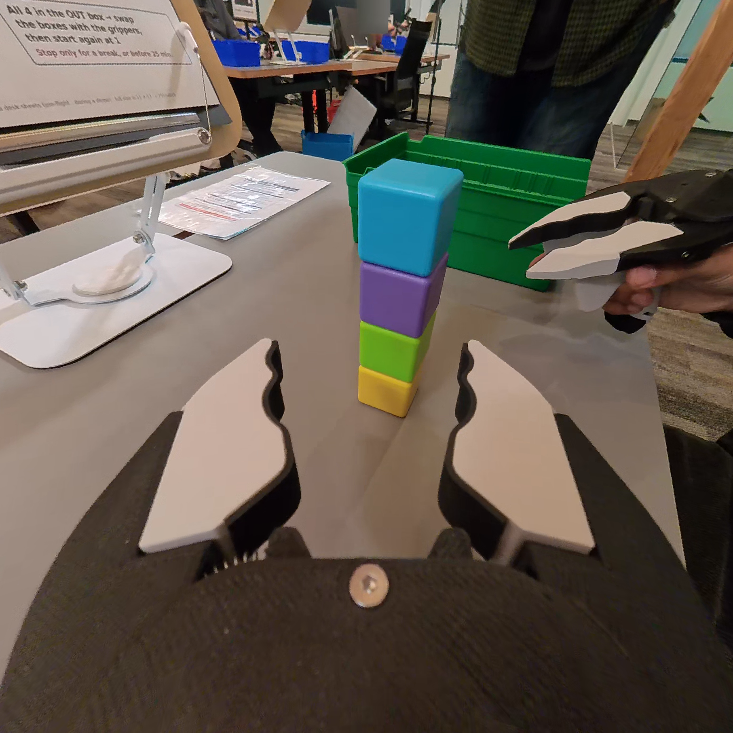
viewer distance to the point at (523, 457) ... 7.4 centimetres.
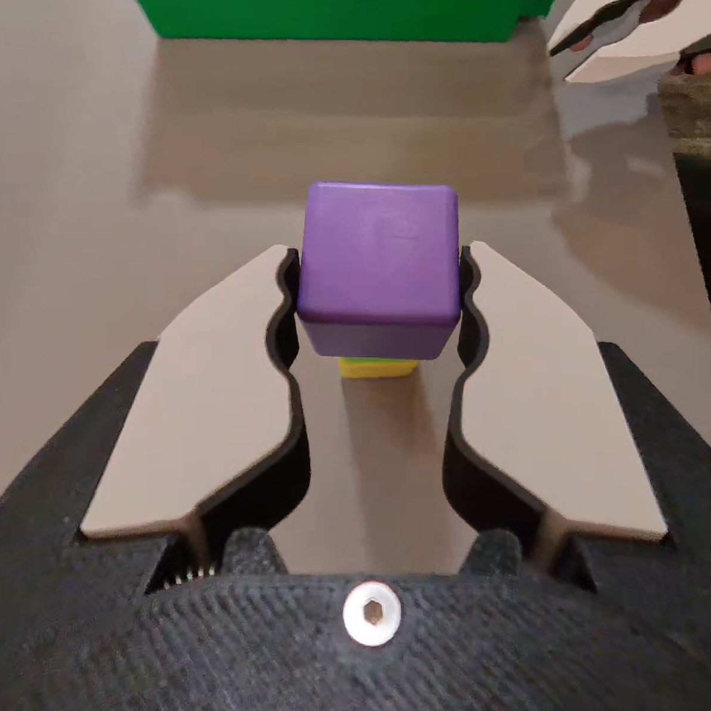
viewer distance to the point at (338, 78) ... 32.5 centimetres.
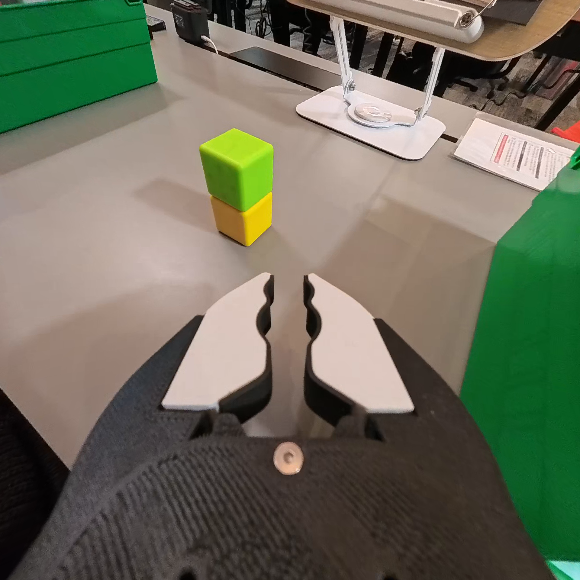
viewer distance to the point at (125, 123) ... 34.5 centimetres.
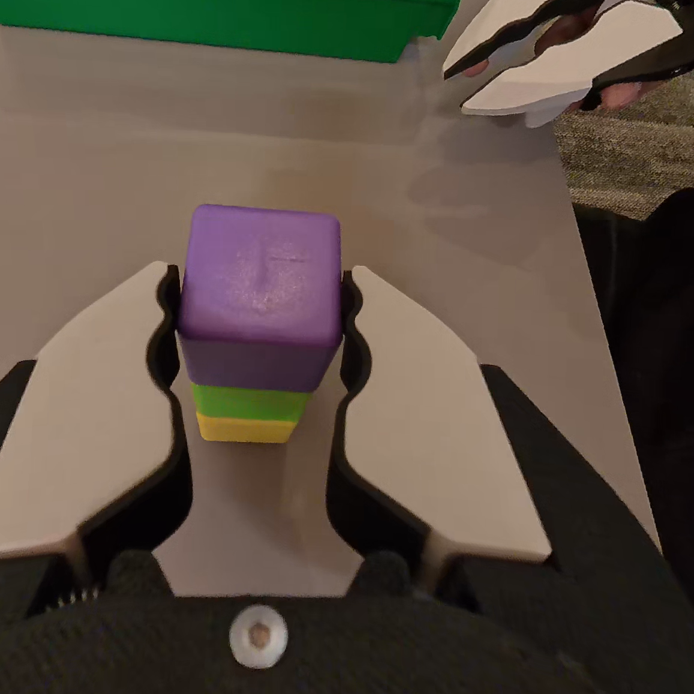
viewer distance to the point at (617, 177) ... 140.7 centimetres.
